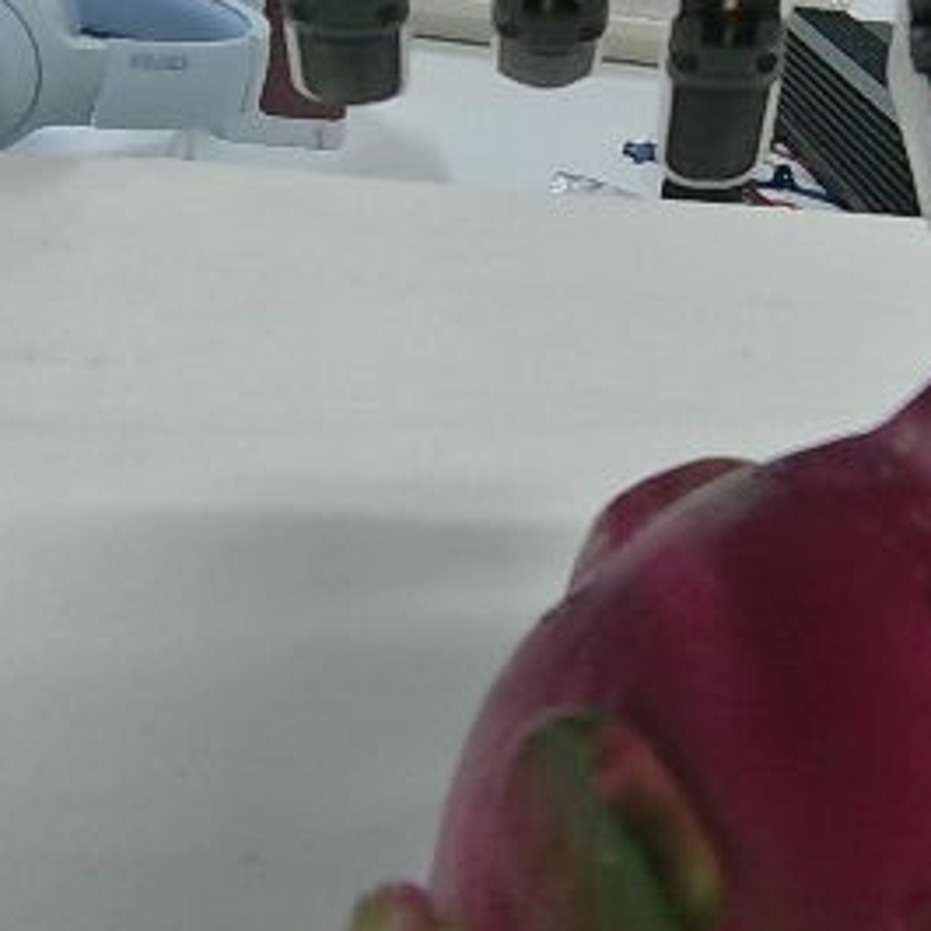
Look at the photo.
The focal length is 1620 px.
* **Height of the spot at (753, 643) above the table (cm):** 9.2
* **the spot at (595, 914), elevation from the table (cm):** 7.3
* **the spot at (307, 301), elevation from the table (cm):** 0.0
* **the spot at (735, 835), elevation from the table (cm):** 8.3
